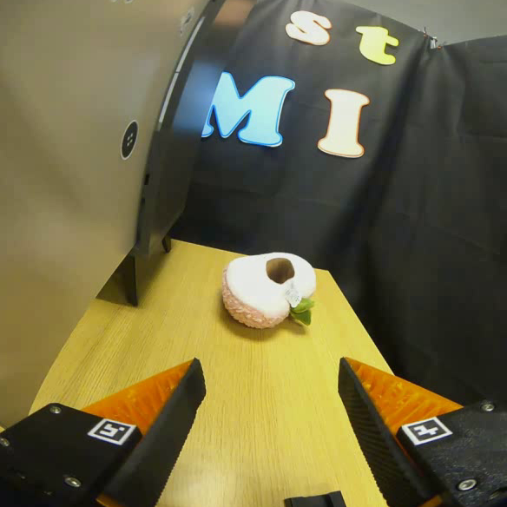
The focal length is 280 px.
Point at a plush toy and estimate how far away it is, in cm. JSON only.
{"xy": [267, 290], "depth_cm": 43.9}
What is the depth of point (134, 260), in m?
0.381
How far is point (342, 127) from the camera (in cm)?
82.9
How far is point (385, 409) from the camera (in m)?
0.084
